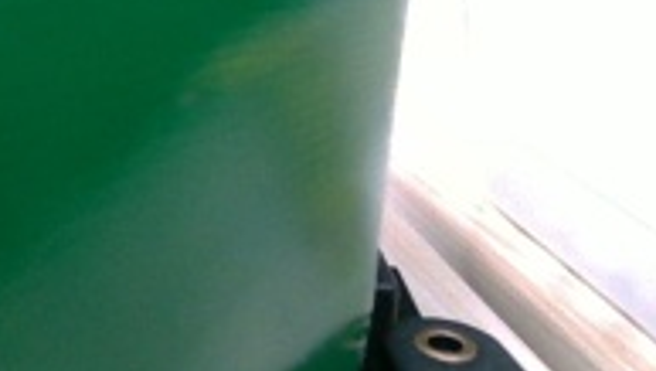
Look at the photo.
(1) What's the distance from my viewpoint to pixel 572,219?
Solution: It's roughly 24.1 cm from the lens.
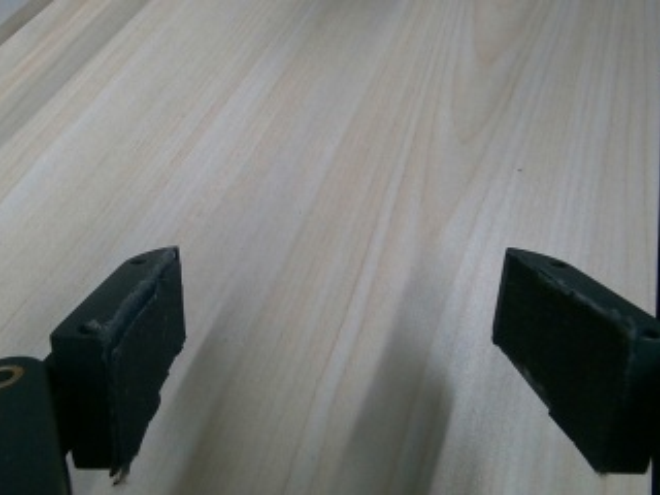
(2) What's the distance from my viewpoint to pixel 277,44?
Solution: It's roughly 16.7 cm from the lens.
